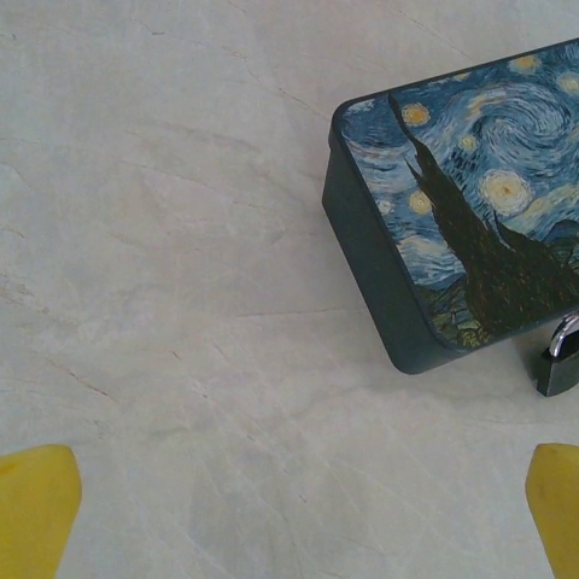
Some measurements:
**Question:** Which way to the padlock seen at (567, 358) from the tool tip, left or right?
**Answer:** Right.

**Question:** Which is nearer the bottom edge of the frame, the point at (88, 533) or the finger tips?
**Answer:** The point at (88, 533).

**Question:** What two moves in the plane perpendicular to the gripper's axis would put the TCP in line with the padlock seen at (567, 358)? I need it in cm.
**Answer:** 13.4 cm to the right, then 6.1 cm down.

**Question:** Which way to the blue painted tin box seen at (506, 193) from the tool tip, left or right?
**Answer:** Right.

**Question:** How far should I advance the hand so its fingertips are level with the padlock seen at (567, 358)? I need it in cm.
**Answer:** About 12.8 cm.

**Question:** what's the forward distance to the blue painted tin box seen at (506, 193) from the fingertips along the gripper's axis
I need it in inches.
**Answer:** About 5.5 in.

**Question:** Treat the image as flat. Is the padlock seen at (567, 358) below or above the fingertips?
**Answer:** Above.

